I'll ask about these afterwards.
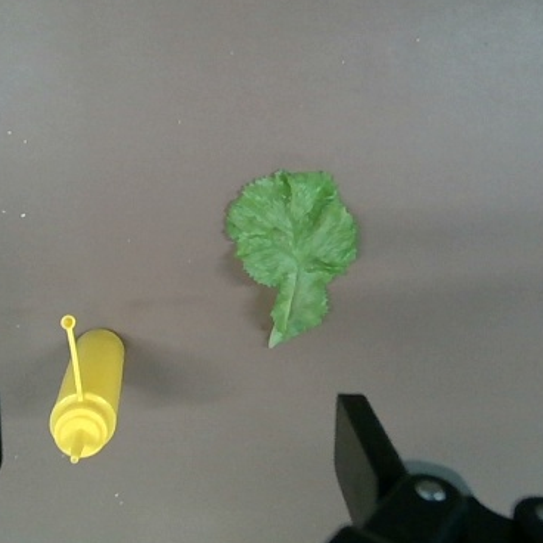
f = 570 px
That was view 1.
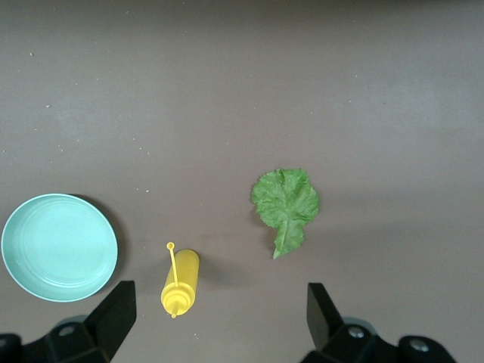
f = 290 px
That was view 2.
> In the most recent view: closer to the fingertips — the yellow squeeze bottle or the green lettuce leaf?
the yellow squeeze bottle
